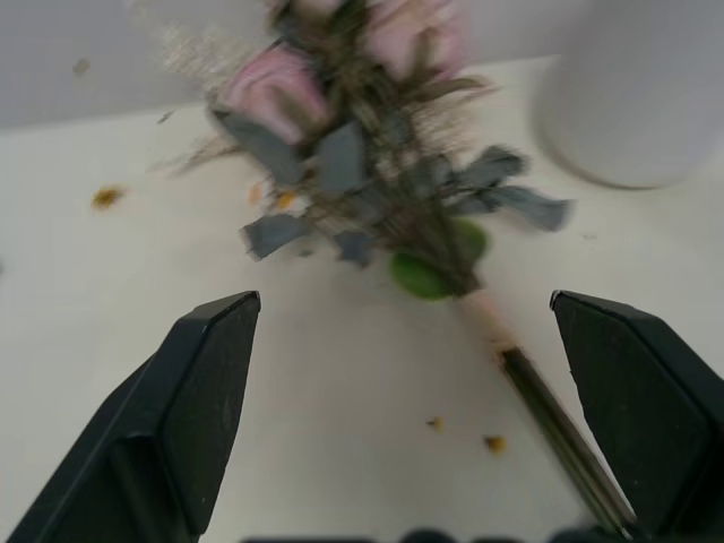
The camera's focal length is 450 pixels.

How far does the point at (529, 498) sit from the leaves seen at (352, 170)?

roughly 13.7 centimetres

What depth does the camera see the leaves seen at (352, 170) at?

Somewhere near 17.4 centimetres.

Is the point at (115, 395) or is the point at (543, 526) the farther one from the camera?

The point at (543, 526).

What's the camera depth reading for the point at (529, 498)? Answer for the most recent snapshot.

The camera is 15.6 centimetres from the point at (529, 498).

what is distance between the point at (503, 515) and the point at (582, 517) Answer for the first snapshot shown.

Just about 2.7 centimetres.

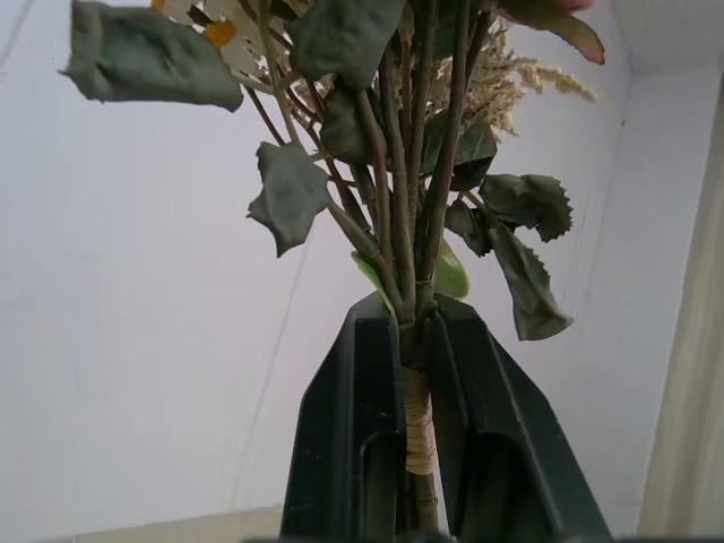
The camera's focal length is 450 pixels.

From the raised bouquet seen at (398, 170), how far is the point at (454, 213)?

I get 3.0 centimetres.

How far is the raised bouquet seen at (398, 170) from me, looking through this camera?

9.2 centimetres or so.

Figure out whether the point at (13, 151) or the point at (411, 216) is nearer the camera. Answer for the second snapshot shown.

The closer one is the point at (411, 216).

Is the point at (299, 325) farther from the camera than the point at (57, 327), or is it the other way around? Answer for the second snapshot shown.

The point at (299, 325) is the farther one.

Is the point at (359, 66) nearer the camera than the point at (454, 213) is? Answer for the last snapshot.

Yes.

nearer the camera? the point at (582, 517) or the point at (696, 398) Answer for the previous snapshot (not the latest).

The point at (696, 398) sits closer.

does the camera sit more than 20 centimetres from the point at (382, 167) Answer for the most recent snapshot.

No.

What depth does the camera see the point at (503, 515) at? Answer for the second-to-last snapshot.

I'd say 15.3 centimetres.

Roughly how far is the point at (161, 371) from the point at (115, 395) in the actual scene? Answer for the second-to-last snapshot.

Roughly 0.7 centimetres in a straight line.

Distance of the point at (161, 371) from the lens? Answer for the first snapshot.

Its depth is about 6.6 centimetres.

